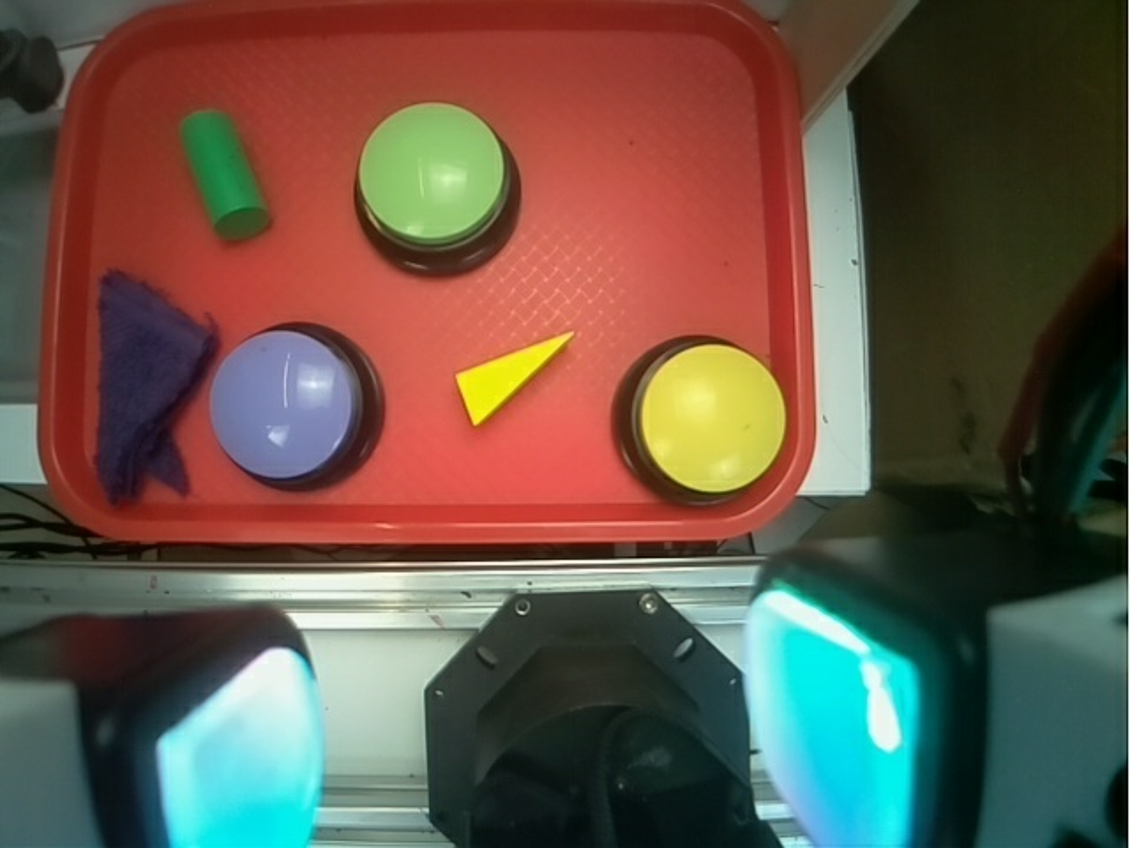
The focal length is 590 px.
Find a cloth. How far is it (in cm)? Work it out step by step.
Position in the image: (143, 386)
Edges: (155, 478), (159, 291)
Size in the image = √((159 - 155)² + (478 - 291)²) = 187 px
True size ≈ 9.5 cm
Distance from the camera = focal length × true size / size in the image = 590 × 9.5 / 187 = 30.0 cm
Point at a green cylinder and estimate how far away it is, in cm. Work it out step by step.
Position in the image: (223, 174)
Edges: (200, 112), (247, 238)
Size in the image = √((247 - 200)² + (238 - 112)²) = 134 px
True size ≈ 6.6 cm
Distance from the camera = focal length × true size / size in the image = 590 × 6.6 / 134 = 29.1 cm
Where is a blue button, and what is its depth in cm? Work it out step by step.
Position in the image: (292, 403)
Edges: (223, 364), (351, 450)
Size in the image = √((351 - 223)² + (450 - 364)²) = 154 px
True size ≈ 7.0 cm
Distance from the camera = focal length × true size / size in the image = 590 × 7.0 / 154 = 26.8 cm
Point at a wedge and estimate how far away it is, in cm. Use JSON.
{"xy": [507, 378], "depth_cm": 26.3}
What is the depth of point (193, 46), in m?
0.299
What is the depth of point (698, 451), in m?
0.268
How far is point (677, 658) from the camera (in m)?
0.259
